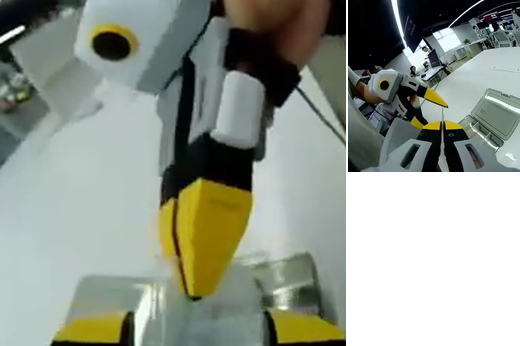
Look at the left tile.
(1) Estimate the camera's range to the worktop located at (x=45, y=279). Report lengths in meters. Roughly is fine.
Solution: That's 0.47 m.
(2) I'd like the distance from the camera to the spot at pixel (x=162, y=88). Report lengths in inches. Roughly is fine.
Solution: It's about 8 in away.
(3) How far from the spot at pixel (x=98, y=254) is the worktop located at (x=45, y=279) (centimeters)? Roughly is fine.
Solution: approx 11 cm
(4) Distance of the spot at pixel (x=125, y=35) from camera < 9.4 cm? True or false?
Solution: False
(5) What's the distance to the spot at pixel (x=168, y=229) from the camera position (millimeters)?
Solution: That's 152 mm.
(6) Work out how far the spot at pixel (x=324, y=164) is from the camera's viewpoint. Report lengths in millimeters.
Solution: It's 376 mm away.
